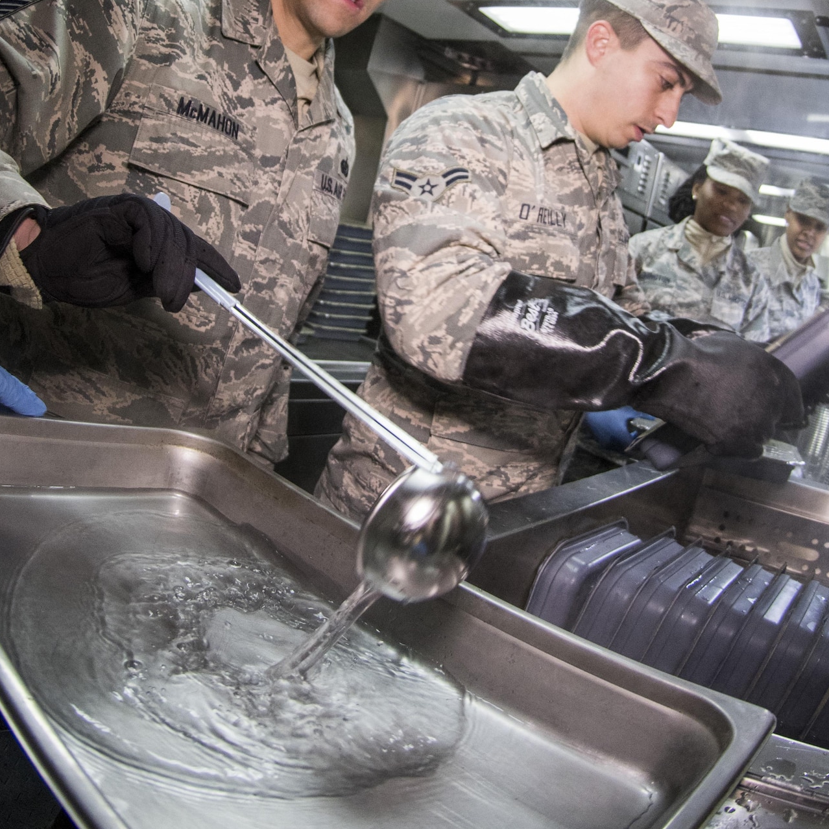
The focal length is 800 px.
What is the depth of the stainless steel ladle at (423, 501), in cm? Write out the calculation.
Endpoints: (195, 284), (487, 510)
Real size: about 36.3 cm
Size in pixels = sqrt((487 - 195)^2 + (510 - 284)^2) = 369 px
Distance from the camera = focal length * real size / size in pixels = 800 * 36.3 / 369 = 78.7 cm
